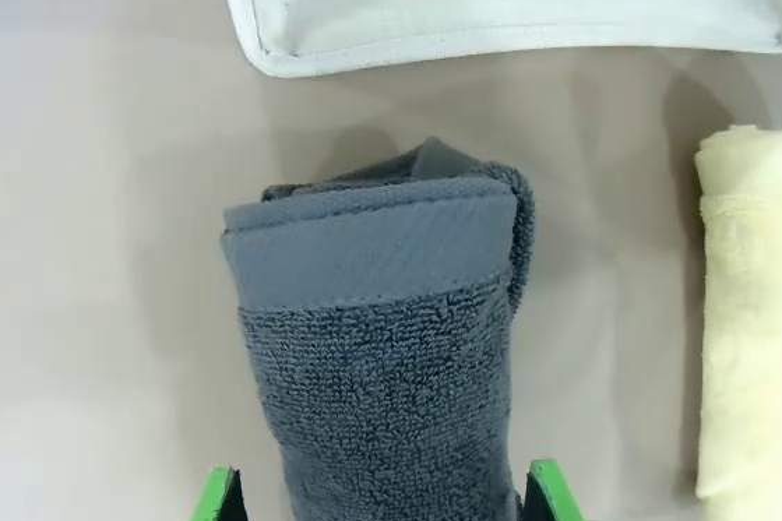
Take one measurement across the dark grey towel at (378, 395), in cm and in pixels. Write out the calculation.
Actual size ≈ 7.3 cm
Opposite edges: (259, 394), (509, 397)
Size in pixels = √((509 - 259)² + (397 - 394)²) = 250 px
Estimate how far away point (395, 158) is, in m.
0.183
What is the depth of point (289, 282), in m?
0.121
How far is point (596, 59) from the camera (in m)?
0.179
